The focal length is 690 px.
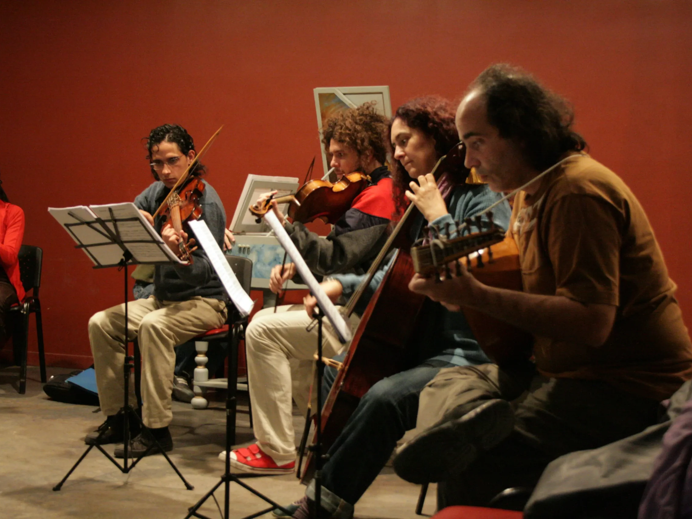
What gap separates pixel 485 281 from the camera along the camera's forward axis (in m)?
1.52

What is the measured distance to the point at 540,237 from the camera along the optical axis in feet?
4.75

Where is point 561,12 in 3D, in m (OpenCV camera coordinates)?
(1.14, -1.32, 3.69)

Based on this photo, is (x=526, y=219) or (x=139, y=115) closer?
(x=526, y=219)

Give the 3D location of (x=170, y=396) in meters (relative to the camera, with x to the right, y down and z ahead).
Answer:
(-0.76, 0.59, 2.95)

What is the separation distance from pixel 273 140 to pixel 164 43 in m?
1.03

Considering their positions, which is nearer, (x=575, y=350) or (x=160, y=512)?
(x=575, y=350)

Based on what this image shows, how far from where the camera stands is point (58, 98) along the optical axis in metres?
4.73

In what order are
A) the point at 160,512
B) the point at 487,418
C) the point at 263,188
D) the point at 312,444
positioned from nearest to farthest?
the point at 487,418 → the point at 312,444 → the point at 160,512 → the point at 263,188

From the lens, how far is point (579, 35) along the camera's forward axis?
3.66 meters

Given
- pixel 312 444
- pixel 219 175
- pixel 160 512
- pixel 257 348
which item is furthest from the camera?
pixel 219 175

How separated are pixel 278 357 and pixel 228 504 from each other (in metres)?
0.78

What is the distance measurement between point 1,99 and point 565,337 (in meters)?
4.71

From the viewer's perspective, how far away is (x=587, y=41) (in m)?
3.65

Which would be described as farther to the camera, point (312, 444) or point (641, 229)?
point (312, 444)

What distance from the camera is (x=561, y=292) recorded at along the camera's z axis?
1.33m

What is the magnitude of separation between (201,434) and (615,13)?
3.01 metres

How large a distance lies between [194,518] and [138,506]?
25 centimetres

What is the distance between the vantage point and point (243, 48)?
433cm

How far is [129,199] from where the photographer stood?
4.60 metres

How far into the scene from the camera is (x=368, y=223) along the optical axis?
8.63 feet

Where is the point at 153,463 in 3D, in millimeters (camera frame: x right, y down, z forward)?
(-801, 848, 2837)

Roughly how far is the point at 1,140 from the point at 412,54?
298 centimetres
